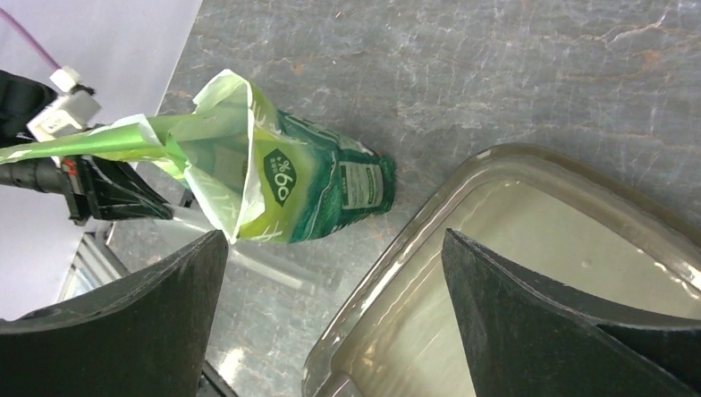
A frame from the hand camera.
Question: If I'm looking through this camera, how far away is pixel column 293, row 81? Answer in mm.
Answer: 530 mm

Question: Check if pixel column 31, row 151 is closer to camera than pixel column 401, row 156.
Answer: yes

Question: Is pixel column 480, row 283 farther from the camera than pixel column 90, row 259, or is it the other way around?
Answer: pixel column 90, row 259

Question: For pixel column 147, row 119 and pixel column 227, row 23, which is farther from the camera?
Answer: pixel column 227, row 23

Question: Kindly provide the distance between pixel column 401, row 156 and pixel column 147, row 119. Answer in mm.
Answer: 286 mm

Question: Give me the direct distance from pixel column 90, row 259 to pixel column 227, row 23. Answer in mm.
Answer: 520 mm

